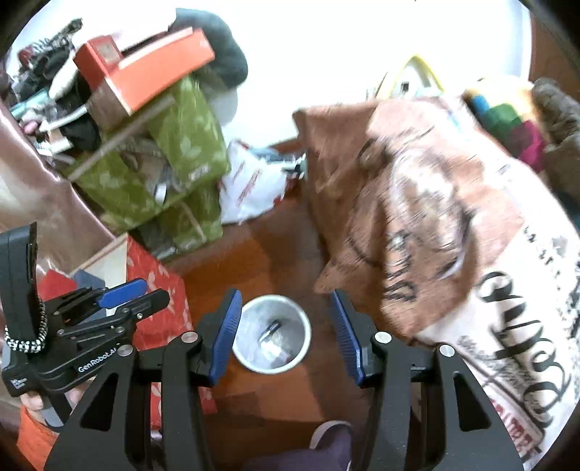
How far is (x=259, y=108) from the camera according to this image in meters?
0.883

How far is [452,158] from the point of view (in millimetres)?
238

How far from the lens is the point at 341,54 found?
0.733 meters

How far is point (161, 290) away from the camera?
0.174m

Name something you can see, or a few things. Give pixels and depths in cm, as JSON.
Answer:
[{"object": "orange box", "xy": [152, 69], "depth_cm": 26.9}, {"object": "dark small bottle", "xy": [271, 330], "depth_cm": 62.6}]

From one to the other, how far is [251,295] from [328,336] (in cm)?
28.7

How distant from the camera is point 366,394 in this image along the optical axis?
49.0cm

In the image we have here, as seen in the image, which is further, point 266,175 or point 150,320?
point 266,175

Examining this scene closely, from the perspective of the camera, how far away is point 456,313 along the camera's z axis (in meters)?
0.189

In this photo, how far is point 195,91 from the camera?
0.404 metres

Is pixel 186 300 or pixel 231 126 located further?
pixel 231 126

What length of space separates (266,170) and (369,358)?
0.795 metres

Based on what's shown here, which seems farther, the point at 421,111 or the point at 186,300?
the point at 186,300

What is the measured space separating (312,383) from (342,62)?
1268mm

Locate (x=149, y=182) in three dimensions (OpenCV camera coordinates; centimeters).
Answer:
(-35.8, -15.4, 50.8)

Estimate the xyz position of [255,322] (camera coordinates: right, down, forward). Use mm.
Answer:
(-75, 226, 582)

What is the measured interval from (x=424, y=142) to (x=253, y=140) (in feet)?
2.943

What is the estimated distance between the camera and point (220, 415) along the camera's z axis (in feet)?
1.701
